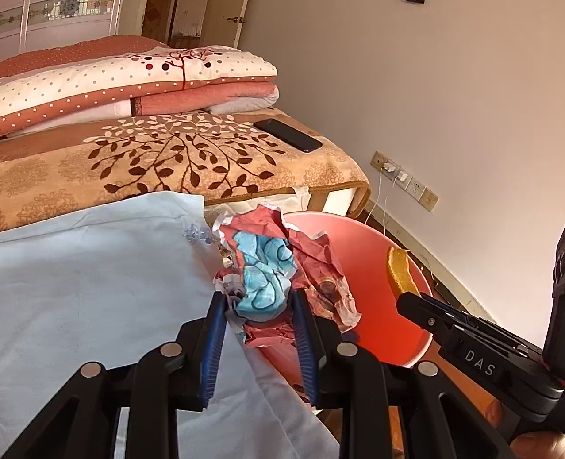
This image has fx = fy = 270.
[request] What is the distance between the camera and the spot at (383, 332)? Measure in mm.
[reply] I'd say 330 mm.
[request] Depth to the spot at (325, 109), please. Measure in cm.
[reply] Maybe 157.1 cm.
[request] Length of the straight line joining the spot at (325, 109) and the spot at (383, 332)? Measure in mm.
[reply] Approximately 1530 mm.
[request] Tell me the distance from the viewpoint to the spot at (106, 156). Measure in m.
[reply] Close to 0.362 m.
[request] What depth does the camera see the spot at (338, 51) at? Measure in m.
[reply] Approximately 1.369 m.
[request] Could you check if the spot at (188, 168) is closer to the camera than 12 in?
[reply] No.
